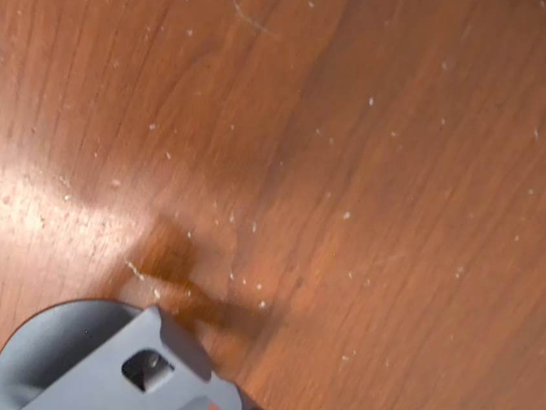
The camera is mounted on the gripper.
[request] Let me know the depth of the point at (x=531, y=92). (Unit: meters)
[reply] Maybe 0.167 m.
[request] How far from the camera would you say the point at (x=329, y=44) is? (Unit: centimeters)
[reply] 13.4 cm or so.
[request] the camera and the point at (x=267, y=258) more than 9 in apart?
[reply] nope
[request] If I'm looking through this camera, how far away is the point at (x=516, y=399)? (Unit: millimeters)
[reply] Somewhere near 234 mm.
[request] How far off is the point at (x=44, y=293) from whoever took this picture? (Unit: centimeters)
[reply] It's roughly 13.2 cm from the lens.
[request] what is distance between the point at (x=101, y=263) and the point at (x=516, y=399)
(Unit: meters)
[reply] Roughly 0.201 m.
